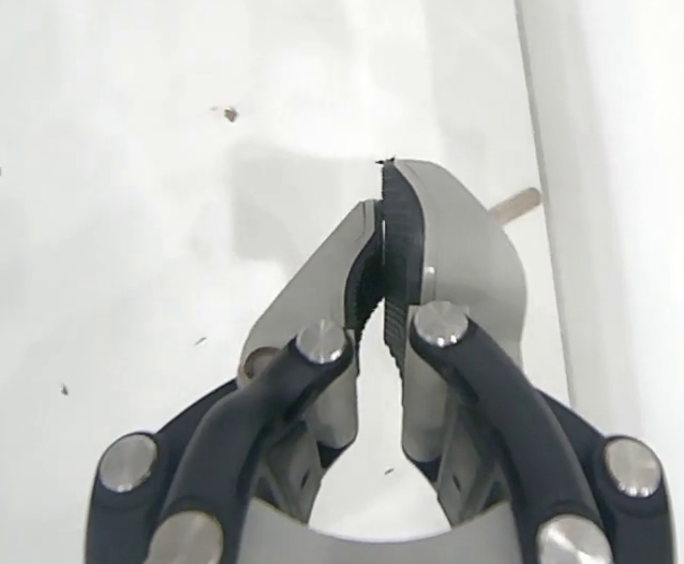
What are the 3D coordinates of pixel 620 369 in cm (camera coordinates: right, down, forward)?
(8.3, 2.7, 15.1)

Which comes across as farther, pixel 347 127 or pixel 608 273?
pixel 347 127

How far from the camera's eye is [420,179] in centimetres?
11.5

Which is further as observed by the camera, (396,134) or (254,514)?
(396,134)

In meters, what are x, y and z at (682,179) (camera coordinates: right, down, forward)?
(0.100, -0.029, 0.138)

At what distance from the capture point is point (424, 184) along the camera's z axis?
4.43 inches

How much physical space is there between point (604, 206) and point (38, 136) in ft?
0.60

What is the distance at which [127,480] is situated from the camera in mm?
77

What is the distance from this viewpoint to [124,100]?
173 millimetres

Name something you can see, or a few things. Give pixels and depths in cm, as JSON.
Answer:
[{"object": "small silver metal key", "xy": [523, 199], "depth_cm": 17.4}]

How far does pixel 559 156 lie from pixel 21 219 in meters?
0.18

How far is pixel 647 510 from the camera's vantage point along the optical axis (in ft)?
0.22

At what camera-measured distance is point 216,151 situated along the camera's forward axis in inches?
6.88

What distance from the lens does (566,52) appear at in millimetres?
141

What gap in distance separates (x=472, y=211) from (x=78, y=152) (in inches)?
5.43

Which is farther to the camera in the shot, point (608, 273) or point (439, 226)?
point (608, 273)

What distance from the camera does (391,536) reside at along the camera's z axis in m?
0.19
